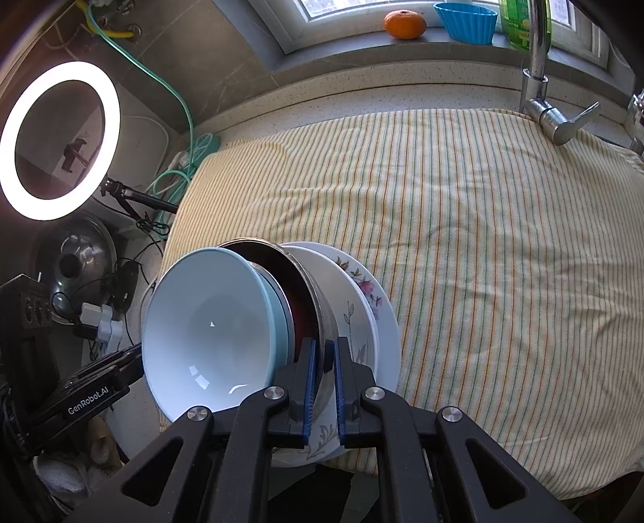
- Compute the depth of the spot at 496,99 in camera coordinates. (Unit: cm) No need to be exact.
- The spot at 496,99 sits about 28 centimeters away.
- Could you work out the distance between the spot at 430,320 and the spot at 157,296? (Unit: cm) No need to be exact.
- They're about 21 centimeters apart.
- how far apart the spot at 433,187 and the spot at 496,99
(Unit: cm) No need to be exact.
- 28 centimeters
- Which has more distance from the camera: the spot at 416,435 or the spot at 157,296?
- The spot at 157,296 is farther.
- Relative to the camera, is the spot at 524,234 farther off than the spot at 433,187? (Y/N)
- N
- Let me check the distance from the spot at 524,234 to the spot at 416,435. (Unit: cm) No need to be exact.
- It comes to 22 centimeters.
